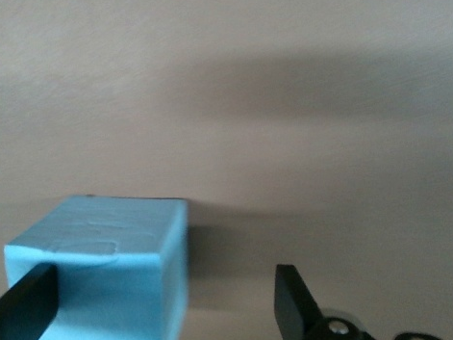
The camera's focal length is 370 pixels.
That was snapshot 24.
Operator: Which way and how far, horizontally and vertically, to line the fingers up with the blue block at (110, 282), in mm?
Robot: left 19; up 13
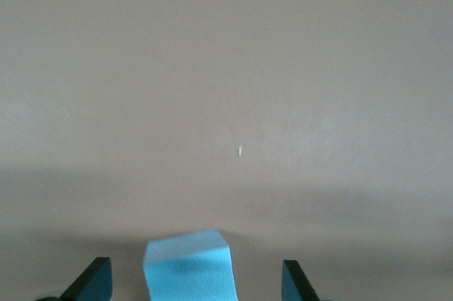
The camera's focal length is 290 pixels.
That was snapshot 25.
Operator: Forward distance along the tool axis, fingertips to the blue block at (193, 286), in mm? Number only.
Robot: 18
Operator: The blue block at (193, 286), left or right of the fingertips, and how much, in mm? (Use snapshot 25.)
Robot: left 4
